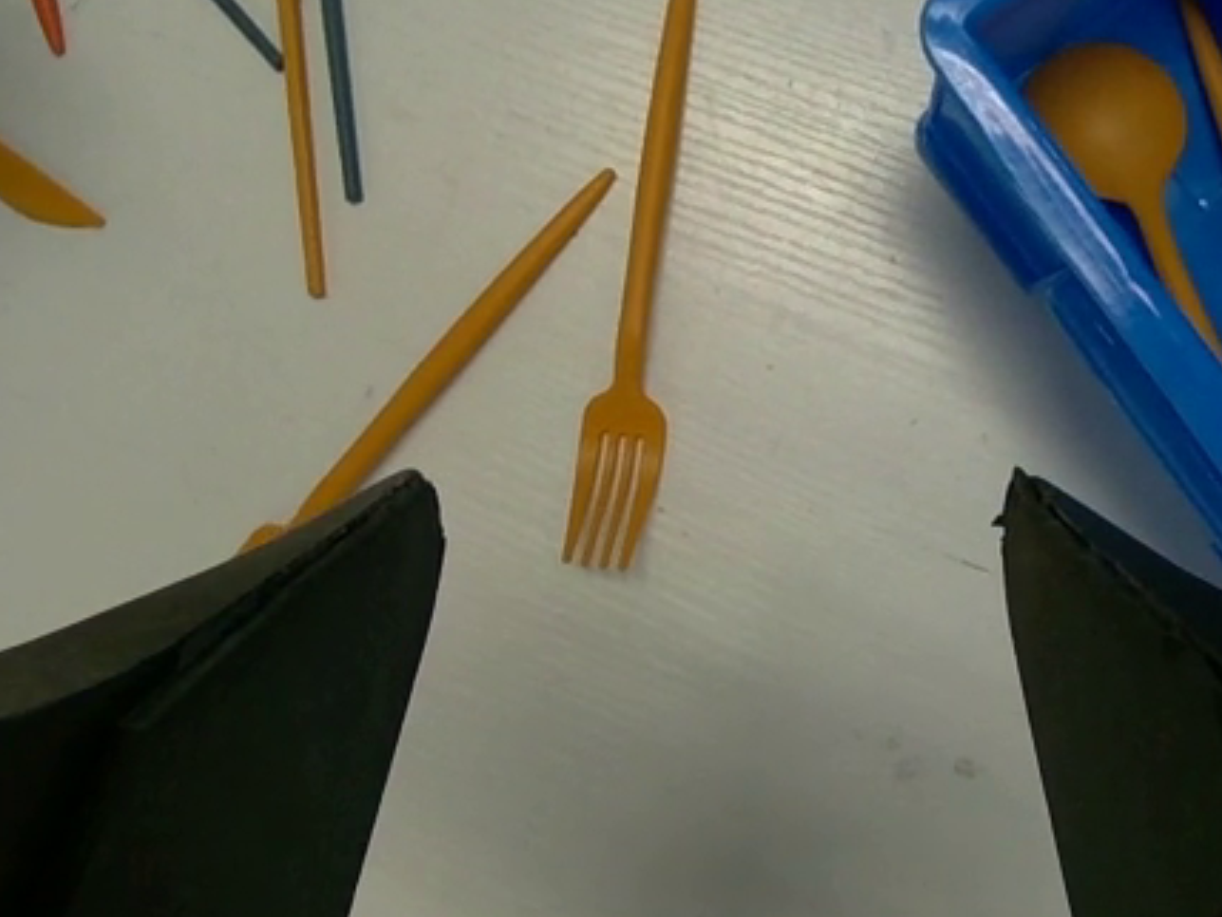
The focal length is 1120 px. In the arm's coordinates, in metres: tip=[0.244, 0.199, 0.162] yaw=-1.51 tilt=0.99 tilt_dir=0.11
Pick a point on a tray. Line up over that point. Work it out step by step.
Tray: pixel (1081, 234)
Spot straight below the gripper: (792, 495)
Offset right in the image: about 0.061 m
Offset up in the image: about 0.049 m
Image right, in the arm's axes = (cos(yaw), sin(yaw)) = (cos(-1.51), sin(-1.51)) = (0.061, -0.998)
Image up, in the arm's axes = (-sin(yaw), cos(yaw)) = (0.998, 0.061)
Move = offset right * image right + offset up * image up = 0.061 * (0.061, -0.998) + 0.049 * (0.998, 0.061) = (0.053, -0.058) m
Target = tip + move = (0.244, 0.199) + (0.053, -0.058) = (0.297, 0.141) m
Length of the move = sqrt(0.053^2 + (-0.058)^2) = 0.079 m
Lined up to begin with (within 0.02 m)? 0.079 >= 0.02, so no
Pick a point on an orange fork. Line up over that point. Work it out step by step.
Orange fork: pixel (630, 320)
Spot straight below the gripper: (792, 495)
Offset right in the image: about -0.043 m
Offset up in the image: about 0.046 m
Image right, in the arm's axes = (cos(yaw), sin(yaw)) = (cos(-1.51), sin(-1.51)) = (0.061, -0.998)
Image up, in the arm's axes = (-sin(yaw), cos(yaw)) = (0.998, 0.061)
Move = offset right * image right + offset up * image up = -0.043 * (0.061, -0.998) + 0.046 * (0.998, 0.061) = (0.043, 0.046) m
Target = tip + move = (0.244, 0.199) + (0.043, 0.046) = (0.287, 0.245) m
Length of the move = sqrt(0.043^2 + 0.046^2) = 0.063 m
Lined up to begin with (within 0.02 m)? 0.063 >= 0.02, so no
